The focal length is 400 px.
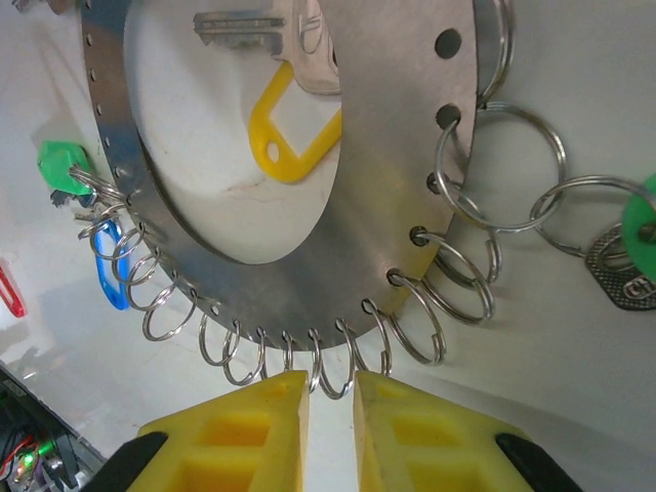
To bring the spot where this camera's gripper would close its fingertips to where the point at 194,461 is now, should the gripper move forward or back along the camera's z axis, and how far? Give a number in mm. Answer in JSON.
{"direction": "back", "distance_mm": 35}

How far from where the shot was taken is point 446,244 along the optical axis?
0.078m

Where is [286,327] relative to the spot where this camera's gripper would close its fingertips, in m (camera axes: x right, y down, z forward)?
(-0.013, -0.010, 0.023)

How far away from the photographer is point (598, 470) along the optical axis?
3.17 inches

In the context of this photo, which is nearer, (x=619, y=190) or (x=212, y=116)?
(x=619, y=190)

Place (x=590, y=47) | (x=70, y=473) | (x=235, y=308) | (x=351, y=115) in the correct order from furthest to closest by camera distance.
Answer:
(x=70, y=473)
(x=235, y=308)
(x=351, y=115)
(x=590, y=47)

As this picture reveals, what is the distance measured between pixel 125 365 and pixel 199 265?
11.8cm

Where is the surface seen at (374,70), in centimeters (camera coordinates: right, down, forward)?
(0.9, -3.3, 7.5)

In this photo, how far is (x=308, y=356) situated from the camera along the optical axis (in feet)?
0.400

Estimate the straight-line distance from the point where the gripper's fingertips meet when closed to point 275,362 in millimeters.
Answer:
43

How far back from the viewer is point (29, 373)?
366 mm

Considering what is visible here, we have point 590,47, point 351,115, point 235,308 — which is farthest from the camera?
point 235,308

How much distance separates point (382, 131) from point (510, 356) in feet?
0.175

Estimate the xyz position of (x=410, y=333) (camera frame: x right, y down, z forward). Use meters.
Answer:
(0.020, 0.021, 0.097)

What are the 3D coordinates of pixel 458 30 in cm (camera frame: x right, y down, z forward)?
(2.1, -3.5, 6.4)

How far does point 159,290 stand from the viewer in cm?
16.5

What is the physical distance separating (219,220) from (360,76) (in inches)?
2.66

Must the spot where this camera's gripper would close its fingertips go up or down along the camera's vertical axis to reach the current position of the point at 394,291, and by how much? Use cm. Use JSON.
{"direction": "up", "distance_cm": 2.4}

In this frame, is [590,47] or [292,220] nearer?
[590,47]

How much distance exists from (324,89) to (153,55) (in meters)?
0.064

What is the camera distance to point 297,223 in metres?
0.107

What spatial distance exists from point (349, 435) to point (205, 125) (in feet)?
0.335

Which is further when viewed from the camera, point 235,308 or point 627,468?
point 235,308

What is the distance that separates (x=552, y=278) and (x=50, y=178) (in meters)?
0.198

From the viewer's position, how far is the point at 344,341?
0.340ft

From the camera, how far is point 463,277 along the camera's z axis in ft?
0.270

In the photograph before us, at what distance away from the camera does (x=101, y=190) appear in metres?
0.159
